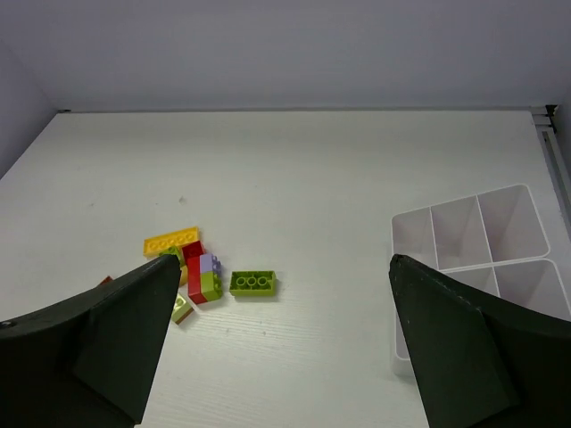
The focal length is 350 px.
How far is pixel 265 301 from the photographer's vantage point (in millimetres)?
502

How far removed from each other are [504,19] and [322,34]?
0.29 m

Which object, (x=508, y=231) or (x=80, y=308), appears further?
(x=508, y=231)

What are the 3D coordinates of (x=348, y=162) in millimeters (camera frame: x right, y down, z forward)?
(119, -90, 633)

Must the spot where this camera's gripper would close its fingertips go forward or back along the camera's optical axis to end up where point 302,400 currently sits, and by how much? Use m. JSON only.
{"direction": "forward", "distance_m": 0.269}

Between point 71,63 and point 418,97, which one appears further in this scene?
point 71,63

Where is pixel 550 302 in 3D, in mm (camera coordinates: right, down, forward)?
(257, 86, 333)

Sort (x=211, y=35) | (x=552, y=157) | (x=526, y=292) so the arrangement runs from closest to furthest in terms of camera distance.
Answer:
(x=526, y=292), (x=552, y=157), (x=211, y=35)

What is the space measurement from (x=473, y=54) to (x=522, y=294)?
434mm

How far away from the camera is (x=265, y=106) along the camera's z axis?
802 mm

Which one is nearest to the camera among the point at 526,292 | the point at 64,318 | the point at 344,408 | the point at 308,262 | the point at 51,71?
the point at 64,318

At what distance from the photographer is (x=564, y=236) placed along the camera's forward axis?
48.1cm

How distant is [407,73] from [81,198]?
2.239 feet

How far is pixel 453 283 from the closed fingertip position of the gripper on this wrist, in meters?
0.07

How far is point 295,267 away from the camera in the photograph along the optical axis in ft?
1.73

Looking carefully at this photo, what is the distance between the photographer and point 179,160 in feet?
2.35

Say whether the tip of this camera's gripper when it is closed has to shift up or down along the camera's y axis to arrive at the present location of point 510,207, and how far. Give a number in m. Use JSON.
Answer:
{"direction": "up", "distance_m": 0.027}

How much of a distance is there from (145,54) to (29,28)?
266 millimetres

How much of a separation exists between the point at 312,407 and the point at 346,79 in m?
0.58

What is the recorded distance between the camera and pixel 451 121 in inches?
25.52

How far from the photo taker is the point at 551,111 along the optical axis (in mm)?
641

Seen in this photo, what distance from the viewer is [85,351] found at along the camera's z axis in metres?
0.08

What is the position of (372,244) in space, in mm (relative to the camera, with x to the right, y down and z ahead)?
(135, 48, 527)

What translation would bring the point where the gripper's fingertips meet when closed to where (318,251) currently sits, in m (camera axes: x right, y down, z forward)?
(0.054, 0.038, 0.388)

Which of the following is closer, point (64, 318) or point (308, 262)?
point (64, 318)

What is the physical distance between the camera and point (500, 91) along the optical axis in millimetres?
650

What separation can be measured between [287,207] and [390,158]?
20.4 cm
